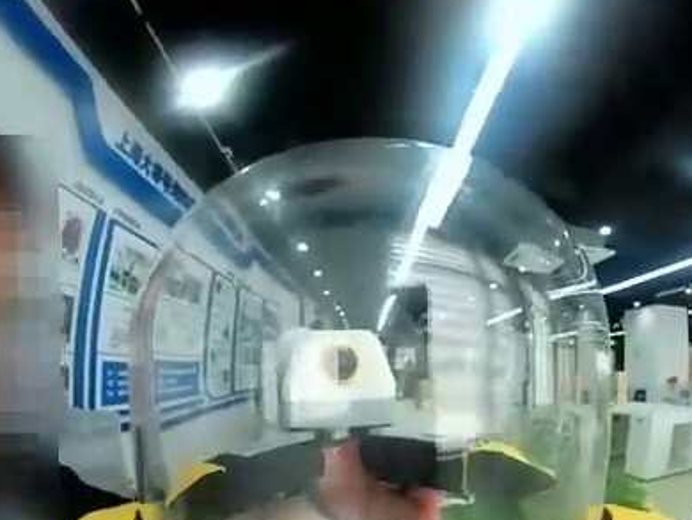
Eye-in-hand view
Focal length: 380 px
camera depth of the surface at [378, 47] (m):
1.9
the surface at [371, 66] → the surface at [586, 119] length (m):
1.4
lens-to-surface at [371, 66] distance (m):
2.0
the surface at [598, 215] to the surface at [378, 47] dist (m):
2.5
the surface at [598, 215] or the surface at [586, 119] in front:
surface at [586, 119]
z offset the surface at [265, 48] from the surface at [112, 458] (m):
0.7
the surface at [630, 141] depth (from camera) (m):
2.0
